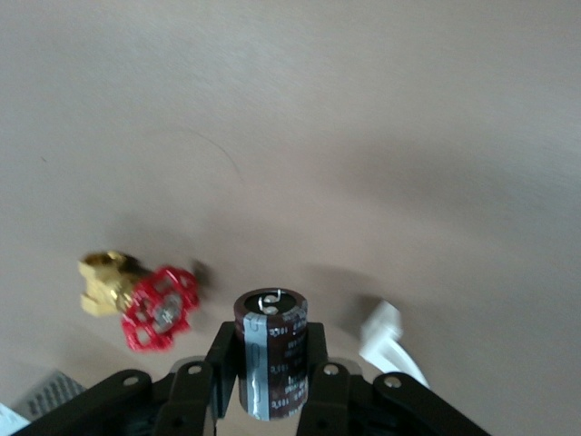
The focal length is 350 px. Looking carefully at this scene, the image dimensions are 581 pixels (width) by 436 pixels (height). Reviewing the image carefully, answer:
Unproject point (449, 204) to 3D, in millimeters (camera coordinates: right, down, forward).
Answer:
(81, -9, 181)

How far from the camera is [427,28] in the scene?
16.1 cm

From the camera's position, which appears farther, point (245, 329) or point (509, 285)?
point (509, 285)

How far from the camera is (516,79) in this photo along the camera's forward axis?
160 mm

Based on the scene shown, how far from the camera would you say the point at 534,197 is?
6.77 inches

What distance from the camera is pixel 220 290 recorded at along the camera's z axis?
0.222 m

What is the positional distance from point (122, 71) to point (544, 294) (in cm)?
25.9

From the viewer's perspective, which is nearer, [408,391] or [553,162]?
[408,391]

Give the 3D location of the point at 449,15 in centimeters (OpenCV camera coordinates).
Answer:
(7.1, -9.3, 15.8)

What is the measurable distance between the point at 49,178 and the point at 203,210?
0.107 metres

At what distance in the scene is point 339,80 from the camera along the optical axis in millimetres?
175

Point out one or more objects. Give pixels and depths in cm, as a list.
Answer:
- red handwheel [141, 296]: 18.4 cm
- electrolytic capacitor [270, 350]: 13.1 cm

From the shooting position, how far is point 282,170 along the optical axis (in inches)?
7.60

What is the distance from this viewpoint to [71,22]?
0.634 feet

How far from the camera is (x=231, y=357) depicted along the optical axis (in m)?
0.139

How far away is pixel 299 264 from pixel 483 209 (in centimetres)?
10.3

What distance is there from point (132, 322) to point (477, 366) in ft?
0.637

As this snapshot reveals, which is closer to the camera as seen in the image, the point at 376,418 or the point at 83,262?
the point at 376,418
